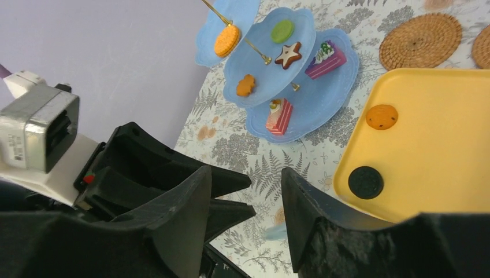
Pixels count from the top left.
Suppose a haze effect is added that grows stronger toward the top of the picture; which of the blue tier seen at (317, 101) or the dark round cookie seen at (364, 178) looks hazier? Answer in JSON.
Answer:
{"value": "the blue tier"}
If detections are sorted by top-left-origin y in ascending order, which comes first, the blue tier or the dark round cookie seen at (364, 178)? Answer in JSON.
Answer:
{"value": "the blue tier"}
